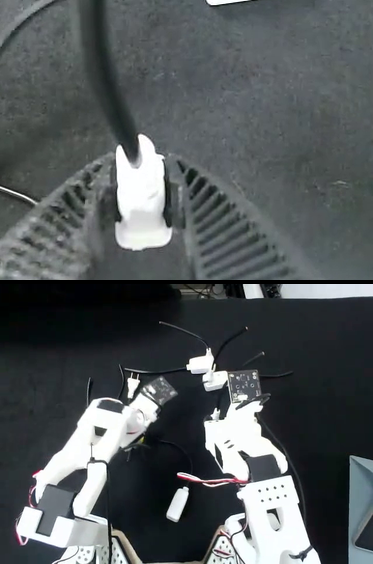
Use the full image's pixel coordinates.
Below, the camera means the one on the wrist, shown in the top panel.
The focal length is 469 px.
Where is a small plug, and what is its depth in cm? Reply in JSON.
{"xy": [141, 212], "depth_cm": 12.0}
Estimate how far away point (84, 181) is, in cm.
11.7
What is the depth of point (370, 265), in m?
0.198
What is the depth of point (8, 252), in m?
0.092
